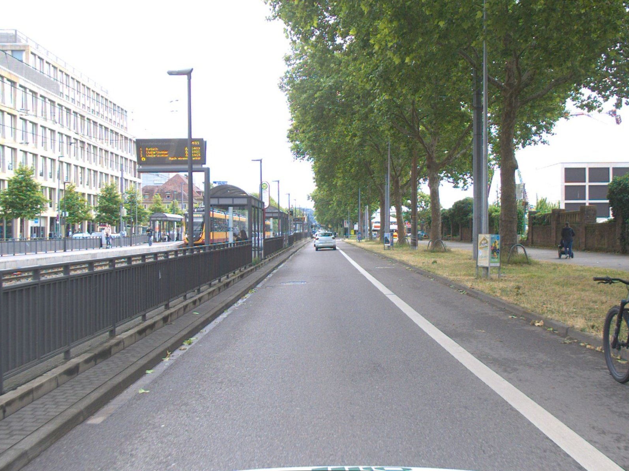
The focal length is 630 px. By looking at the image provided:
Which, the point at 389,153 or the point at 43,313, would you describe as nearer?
the point at 43,313

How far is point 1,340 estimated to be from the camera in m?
5.08

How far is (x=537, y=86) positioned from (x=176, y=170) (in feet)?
55.0

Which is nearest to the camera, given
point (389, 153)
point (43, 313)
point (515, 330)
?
point (43, 313)

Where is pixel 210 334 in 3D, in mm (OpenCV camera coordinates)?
(-1610, 1466, 9937)

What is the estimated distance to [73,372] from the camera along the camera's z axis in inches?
245

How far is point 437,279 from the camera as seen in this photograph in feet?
60.5

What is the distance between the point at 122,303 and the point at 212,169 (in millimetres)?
8047

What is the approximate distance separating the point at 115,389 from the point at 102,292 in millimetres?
1758

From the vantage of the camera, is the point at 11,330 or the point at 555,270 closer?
the point at 11,330

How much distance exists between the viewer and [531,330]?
31.4 feet

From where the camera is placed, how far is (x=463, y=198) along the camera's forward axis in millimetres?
69638

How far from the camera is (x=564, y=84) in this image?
85.4ft

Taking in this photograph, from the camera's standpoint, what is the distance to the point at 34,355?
5.76m

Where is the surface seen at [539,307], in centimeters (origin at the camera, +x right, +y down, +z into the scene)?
(400, 122, 1122)

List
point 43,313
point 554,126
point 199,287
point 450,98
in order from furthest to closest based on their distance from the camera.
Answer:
point 554,126 > point 450,98 > point 199,287 > point 43,313

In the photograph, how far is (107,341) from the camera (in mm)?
7584

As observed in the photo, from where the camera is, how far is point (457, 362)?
7335mm

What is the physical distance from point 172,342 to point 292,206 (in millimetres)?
58344

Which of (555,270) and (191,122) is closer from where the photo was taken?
(191,122)

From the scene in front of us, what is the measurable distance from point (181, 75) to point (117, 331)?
24.4 ft

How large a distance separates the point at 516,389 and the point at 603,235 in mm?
31911

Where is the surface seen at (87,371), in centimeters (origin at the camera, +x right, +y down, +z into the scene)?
(-232, 133, 656)
